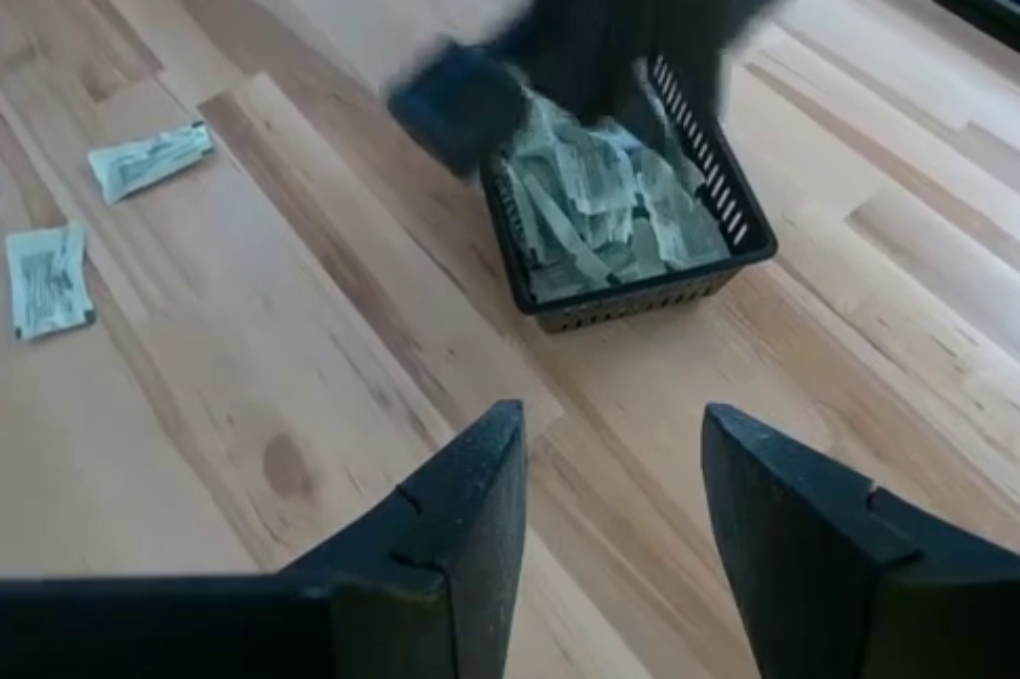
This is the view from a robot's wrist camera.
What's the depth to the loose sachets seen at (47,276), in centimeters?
The camera is 33.6 centimeters from the loose sachets seen at (47,276).
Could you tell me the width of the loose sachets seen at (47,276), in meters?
About 0.035 meters across.
